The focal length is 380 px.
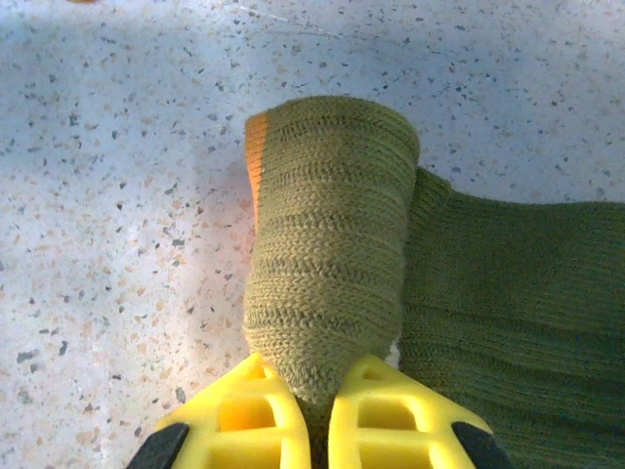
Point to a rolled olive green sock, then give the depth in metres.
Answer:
[332, 243], 0.084 metres

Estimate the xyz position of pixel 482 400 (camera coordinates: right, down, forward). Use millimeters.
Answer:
(48, 46, 108)

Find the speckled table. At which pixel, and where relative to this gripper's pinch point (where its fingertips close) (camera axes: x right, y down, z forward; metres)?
(117, 195), offset (-0.070, -0.049, 0.040)

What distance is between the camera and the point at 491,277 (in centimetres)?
12.3

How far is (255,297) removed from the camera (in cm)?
8.6

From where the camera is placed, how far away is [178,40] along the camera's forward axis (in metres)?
0.163

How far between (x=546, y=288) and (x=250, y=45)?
0.484ft

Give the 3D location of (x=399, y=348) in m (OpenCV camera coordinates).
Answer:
(0.025, 0.032, 0.113)

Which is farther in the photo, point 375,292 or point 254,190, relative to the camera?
point 254,190

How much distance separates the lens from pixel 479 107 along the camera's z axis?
0.507ft

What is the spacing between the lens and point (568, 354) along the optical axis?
0.114 m

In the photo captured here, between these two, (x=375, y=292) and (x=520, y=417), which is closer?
(x=375, y=292)

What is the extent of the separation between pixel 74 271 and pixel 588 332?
0.162m

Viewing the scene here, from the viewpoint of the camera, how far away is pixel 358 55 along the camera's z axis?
163mm

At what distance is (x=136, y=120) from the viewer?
14.5cm

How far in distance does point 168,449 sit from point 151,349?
0.207ft

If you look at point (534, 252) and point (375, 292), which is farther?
point (534, 252)

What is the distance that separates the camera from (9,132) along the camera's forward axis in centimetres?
14.1

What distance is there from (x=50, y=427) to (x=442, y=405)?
10.5 cm
